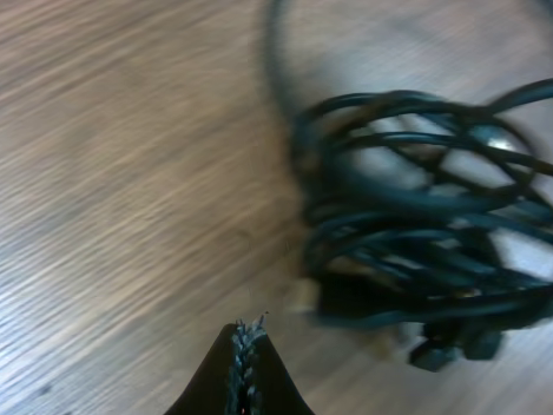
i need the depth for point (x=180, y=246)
About 6.8 inches.

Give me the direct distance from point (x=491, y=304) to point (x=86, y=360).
~6.3 inches

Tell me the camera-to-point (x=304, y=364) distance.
Depth: 7.4 inches.

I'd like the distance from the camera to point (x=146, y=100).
Roughly 6.7 inches.

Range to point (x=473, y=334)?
Depth: 6.1 inches.

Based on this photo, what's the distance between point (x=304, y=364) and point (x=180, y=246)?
I get 3.3 inches.

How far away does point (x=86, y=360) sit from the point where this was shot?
Somewhere near 6.1 inches.

